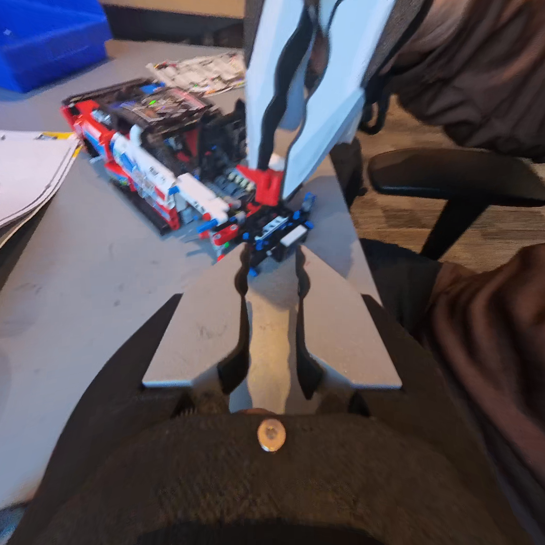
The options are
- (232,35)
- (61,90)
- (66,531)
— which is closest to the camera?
(66,531)

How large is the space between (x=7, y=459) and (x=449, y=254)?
1429 mm

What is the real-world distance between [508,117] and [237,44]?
22.92 inches

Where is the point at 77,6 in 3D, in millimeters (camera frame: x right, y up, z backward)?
(-332, 452, -400)

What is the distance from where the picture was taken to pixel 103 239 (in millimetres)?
214

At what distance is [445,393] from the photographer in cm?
6.2

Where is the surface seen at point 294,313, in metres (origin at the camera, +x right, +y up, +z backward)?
(0.018, -0.033, -0.188)

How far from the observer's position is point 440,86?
0.705 ft

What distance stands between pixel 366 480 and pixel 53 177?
35.2 cm

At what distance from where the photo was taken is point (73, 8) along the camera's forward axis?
403 millimetres

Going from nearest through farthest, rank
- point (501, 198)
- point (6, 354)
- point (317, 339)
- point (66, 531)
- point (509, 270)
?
point (66, 531) → point (317, 339) → point (6, 354) → point (509, 270) → point (501, 198)

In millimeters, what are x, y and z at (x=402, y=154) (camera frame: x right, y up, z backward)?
(171, 156, -310)

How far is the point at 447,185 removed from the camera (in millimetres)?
283

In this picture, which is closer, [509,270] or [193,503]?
[193,503]

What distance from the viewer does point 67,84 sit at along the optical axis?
37.0cm

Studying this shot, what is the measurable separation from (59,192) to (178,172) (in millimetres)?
145

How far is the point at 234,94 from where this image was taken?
39.6 cm

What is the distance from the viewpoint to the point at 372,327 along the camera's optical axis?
80 mm

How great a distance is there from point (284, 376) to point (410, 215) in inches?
55.47

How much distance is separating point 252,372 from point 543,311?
0.214 metres

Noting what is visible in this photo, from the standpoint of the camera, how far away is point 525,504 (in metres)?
0.162

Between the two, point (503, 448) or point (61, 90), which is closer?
point (503, 448)

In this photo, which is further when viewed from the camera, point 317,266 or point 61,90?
point 61,90
